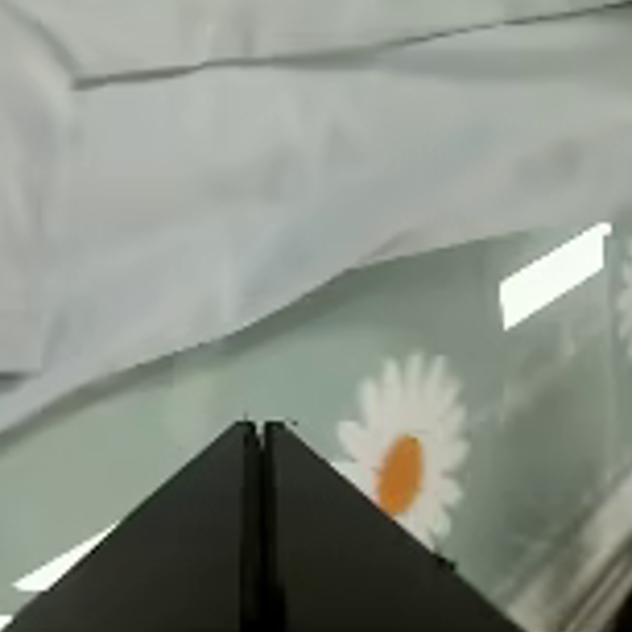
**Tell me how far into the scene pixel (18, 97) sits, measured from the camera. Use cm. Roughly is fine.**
around 29 centimetres

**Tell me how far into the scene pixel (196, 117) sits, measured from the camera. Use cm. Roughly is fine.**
around 34 centimetres

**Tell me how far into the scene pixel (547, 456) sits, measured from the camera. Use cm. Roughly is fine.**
around 59 centimetres

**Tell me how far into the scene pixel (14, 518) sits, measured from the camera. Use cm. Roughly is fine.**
around 30 centimetres

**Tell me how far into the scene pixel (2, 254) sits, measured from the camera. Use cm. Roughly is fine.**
around 29 centimetres

